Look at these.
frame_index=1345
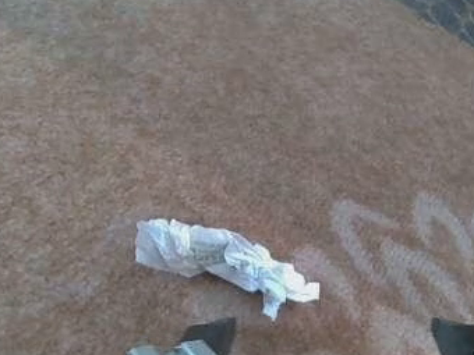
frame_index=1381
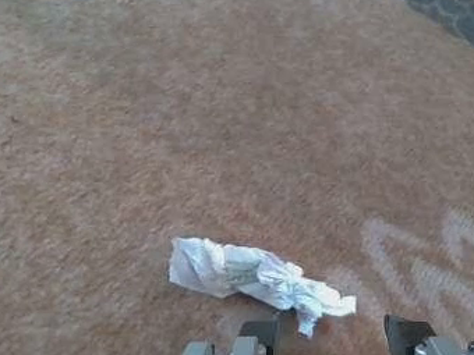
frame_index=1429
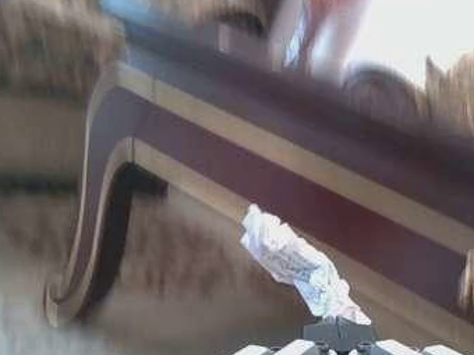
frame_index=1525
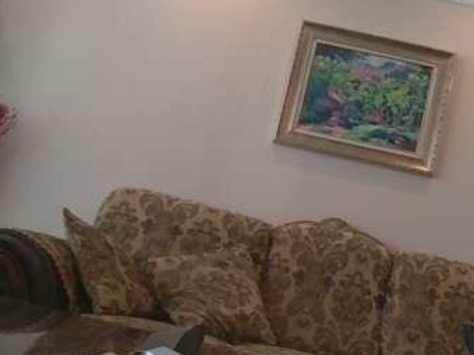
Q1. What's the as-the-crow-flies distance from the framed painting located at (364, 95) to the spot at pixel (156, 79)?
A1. 1011mm

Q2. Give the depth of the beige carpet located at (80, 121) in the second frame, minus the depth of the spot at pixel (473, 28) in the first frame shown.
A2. -241mm

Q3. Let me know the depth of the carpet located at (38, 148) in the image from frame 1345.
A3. 262mm

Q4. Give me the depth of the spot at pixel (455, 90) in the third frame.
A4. 1775mm

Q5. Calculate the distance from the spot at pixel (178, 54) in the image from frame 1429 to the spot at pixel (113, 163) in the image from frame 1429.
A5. 192mm

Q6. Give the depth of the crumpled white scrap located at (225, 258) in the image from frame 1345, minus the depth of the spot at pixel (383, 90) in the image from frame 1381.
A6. -154mm

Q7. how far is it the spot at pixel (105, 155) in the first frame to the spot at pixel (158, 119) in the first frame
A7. 41mm

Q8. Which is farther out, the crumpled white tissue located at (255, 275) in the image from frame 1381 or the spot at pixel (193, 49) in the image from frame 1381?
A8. the spot at pixel (193, 49) in the image from frame 1381

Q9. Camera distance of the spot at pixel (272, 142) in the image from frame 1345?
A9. 312mm

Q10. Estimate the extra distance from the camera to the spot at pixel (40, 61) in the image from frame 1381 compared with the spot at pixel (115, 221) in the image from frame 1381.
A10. 58mm

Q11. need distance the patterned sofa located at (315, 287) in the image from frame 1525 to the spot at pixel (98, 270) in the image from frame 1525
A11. 838mm

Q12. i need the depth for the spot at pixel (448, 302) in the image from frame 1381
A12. 263mm

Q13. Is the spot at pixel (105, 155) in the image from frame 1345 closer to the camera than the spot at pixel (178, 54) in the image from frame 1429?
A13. yes

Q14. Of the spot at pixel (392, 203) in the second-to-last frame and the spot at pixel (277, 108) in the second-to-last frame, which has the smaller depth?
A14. the spot at pixel (392, 203) in the second-to-last frame

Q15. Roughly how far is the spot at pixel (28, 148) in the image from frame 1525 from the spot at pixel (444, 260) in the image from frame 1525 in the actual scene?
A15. 1986mm

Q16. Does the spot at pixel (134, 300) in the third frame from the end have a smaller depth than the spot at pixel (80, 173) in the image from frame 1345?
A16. yes

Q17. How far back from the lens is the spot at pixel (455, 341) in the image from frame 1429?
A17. 502mm

